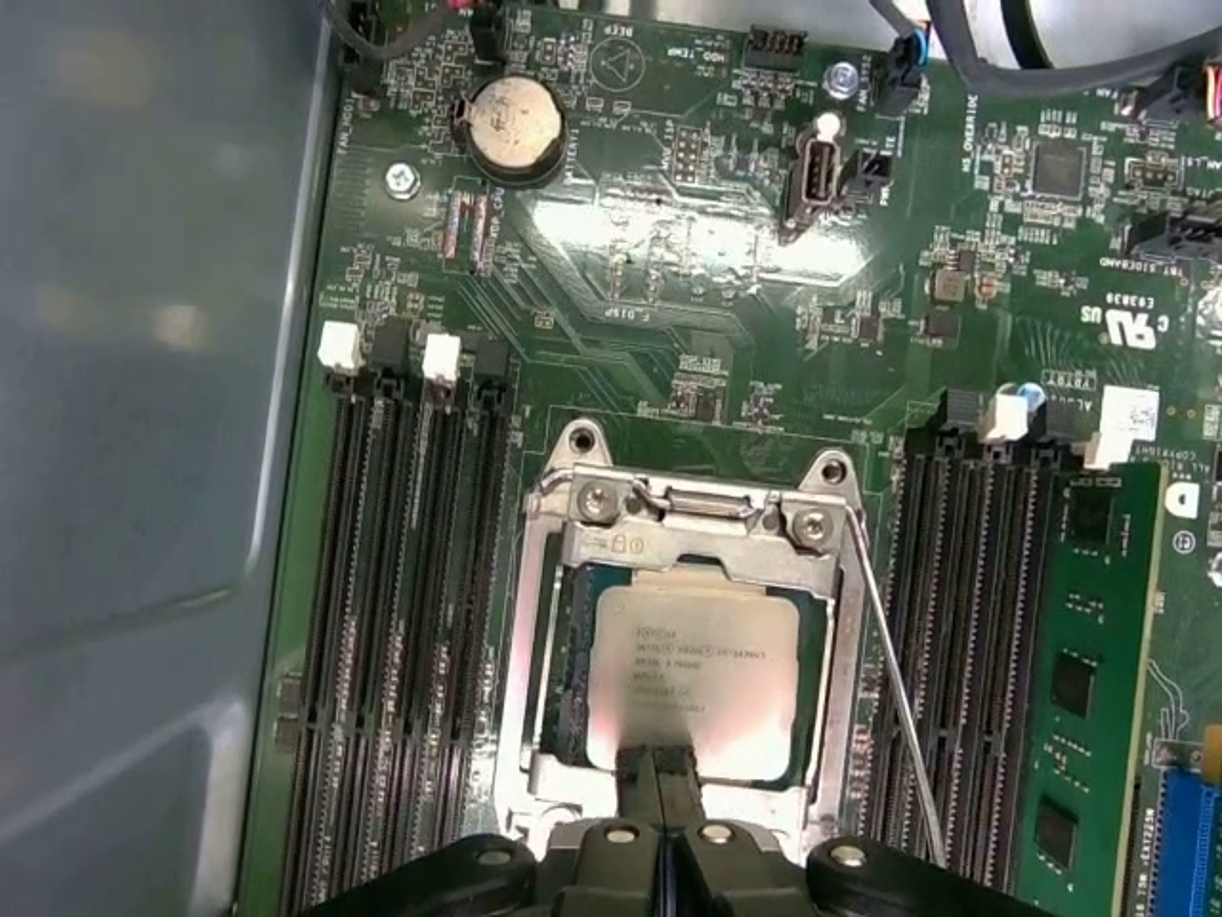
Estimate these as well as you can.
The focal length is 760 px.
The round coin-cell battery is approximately 2.2 centimetres in width.
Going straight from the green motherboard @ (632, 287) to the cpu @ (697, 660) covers 8.1 centimetres.
